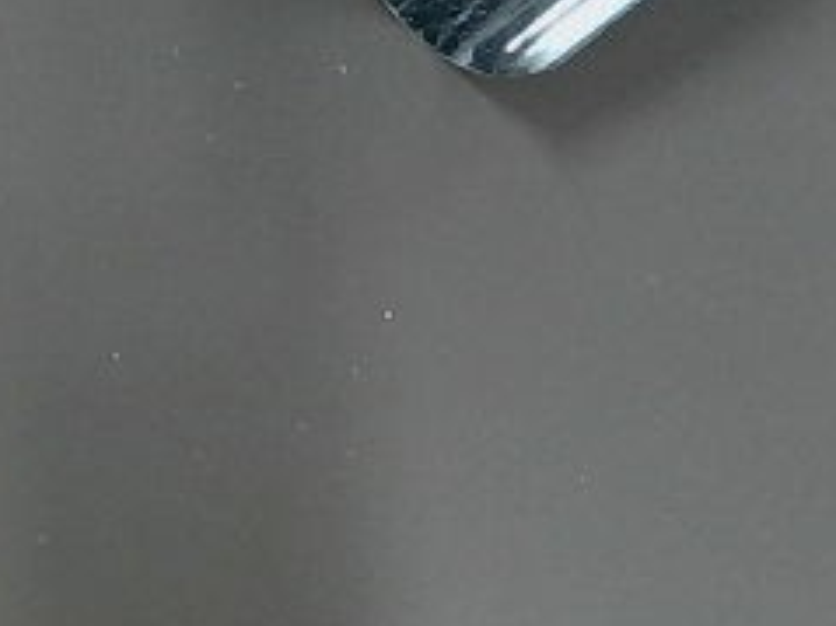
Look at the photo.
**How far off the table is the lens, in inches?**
16.0

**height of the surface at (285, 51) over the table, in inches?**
0.0

